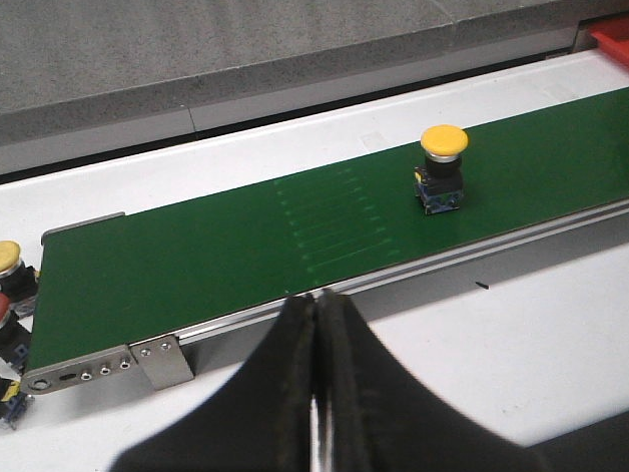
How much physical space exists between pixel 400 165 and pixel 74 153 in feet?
1.424

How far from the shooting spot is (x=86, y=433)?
1.342 ft

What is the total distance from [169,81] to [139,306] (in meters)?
0.319

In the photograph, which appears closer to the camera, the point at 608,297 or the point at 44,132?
the point at 608,297

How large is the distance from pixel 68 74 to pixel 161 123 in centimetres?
12.9

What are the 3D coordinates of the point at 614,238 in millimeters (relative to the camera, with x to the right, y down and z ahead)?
(302, 2, 499)

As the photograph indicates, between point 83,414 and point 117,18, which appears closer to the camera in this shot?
point 83,414

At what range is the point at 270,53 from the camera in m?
0.627

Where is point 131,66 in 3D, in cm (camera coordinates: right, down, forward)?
(-23.6, -21.9, 63.1)

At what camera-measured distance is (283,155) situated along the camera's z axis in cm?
64.0

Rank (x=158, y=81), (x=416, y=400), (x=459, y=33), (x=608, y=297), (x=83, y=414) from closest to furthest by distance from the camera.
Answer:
1. (x=416, y=400)
2. (x=83, y=414)
3. (x=608, y=297)
4. (x=158, y=81)
5. (x=459, y=33)

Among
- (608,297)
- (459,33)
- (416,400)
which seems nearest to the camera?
(416,400)

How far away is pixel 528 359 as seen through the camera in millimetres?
420

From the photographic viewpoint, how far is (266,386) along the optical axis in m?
0.078

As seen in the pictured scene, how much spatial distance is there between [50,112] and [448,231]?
489mm

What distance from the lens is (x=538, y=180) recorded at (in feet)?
1.512

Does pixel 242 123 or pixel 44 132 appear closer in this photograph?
pixel 44 132

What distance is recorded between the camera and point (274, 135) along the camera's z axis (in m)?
0.672

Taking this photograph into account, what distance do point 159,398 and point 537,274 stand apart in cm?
36.3

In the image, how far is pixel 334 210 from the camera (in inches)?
18.07

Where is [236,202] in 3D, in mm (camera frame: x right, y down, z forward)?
(-76, -32, 478)

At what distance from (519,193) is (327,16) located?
1.330 feet

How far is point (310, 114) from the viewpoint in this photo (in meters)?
0.705
